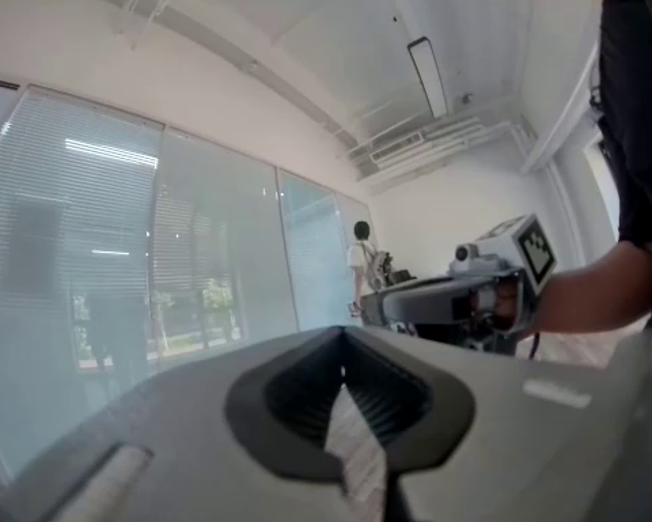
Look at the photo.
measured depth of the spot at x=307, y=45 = 1.33 m
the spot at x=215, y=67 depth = 1.32 m
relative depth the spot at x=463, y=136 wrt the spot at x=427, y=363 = 2.22 m
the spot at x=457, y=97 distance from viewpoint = 1.92 m
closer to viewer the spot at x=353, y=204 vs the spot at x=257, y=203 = the spot at x=257, y=203
